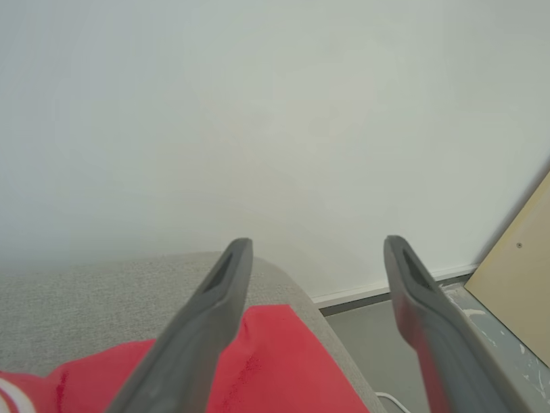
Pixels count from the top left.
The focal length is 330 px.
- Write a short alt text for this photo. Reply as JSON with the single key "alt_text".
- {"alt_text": "Two gripper fingers in front of red fabric on a grey upholstered surface, with a plain pale wall behind"}
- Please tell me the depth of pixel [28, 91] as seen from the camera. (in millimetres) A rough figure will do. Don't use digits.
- Three hundred twenty-seven millimetres.
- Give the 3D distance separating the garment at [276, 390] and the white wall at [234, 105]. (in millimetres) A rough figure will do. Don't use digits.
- Two hundred ninety-six millimetres.
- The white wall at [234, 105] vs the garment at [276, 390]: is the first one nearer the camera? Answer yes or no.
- No.
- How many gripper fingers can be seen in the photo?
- There are two gripper fingers.
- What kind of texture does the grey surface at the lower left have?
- Woven, fabric-like with fine flecks
